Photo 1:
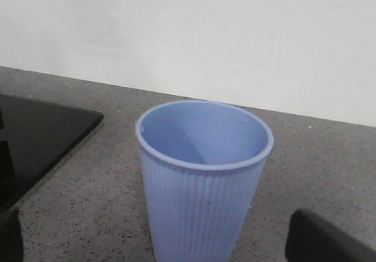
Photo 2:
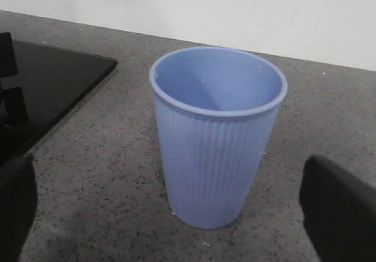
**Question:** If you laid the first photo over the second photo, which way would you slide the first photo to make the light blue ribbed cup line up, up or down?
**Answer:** up

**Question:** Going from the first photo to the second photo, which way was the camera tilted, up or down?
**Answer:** down

